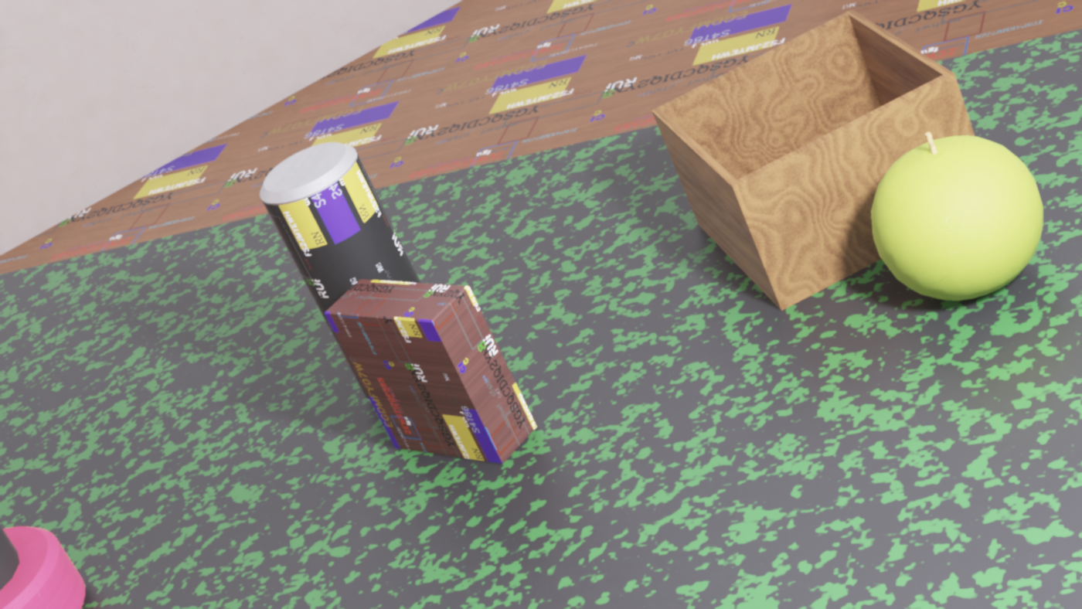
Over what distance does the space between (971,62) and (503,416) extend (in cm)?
35.7

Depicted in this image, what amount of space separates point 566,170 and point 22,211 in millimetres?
2582

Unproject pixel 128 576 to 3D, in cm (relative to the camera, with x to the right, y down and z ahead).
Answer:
(-20.7, 13.6, 102.2)

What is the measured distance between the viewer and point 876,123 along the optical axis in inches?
38.06

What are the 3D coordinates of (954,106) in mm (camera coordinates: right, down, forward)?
(198, -95, 975)

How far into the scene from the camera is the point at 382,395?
1000mm

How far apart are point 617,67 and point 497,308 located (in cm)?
219.2

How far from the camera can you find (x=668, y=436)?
939 millimetres

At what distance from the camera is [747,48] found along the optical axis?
3.129 m

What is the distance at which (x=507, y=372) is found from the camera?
972mm

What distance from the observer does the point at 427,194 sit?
4.170 feet

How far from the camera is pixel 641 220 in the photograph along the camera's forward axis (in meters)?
1.129

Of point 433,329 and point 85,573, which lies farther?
point 85,573

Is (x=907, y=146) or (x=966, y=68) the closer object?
(x=907, y=146)

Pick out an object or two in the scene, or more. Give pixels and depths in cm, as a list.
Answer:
- bin (823, 182): 97.1 cm

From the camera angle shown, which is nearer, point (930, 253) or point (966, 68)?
point (930, 253)

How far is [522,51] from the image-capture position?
137.03 inches

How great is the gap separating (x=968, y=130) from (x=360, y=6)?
2.851 meters
